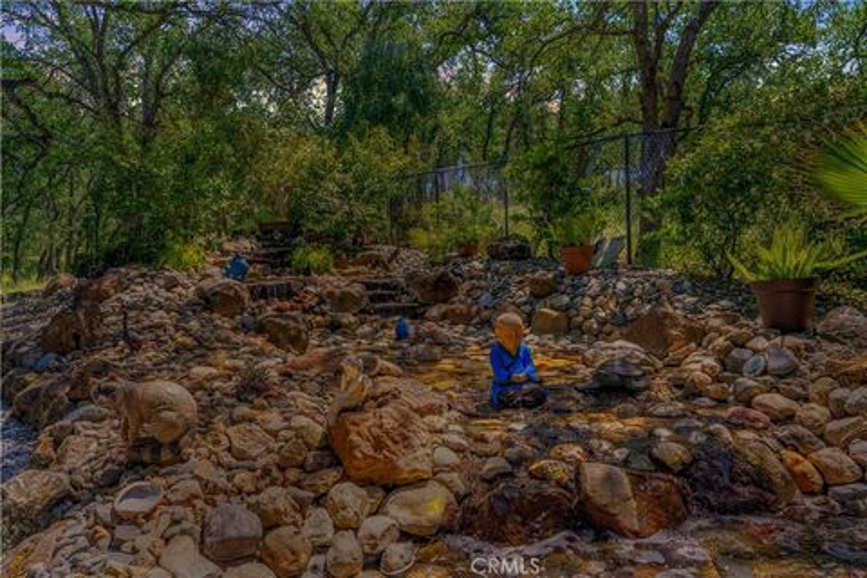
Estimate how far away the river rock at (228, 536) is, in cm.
287.1
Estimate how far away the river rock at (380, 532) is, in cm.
292.4
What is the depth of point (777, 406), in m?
3.780
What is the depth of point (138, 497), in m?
3.049
